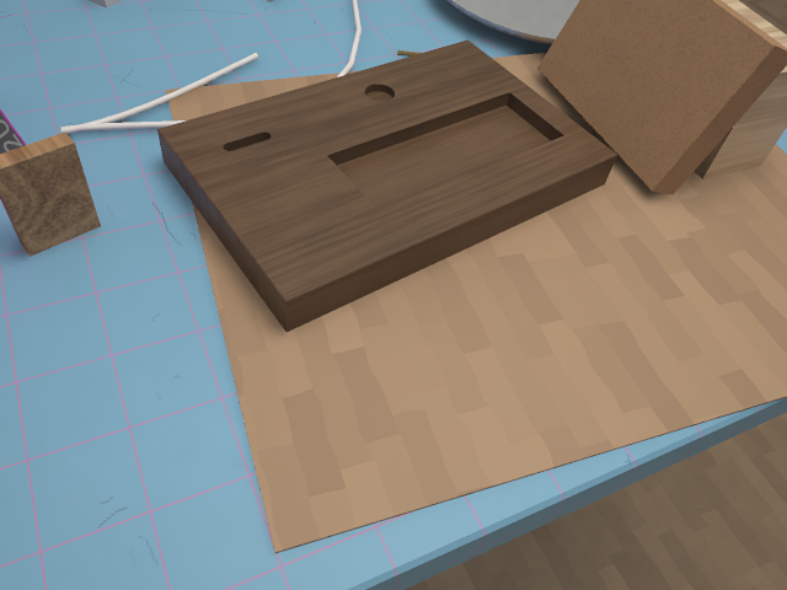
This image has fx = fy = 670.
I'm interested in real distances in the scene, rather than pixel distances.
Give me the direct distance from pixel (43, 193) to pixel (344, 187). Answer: 131 mm
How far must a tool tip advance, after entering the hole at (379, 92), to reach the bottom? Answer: 5 mm
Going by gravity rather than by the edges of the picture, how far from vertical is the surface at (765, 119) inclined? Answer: 0°
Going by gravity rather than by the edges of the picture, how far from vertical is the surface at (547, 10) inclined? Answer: 90°
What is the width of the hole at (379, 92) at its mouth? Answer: 17 mm
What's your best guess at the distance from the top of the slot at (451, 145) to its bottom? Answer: 9 mm
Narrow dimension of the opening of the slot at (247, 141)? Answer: 6 mm
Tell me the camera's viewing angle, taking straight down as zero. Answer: 40°
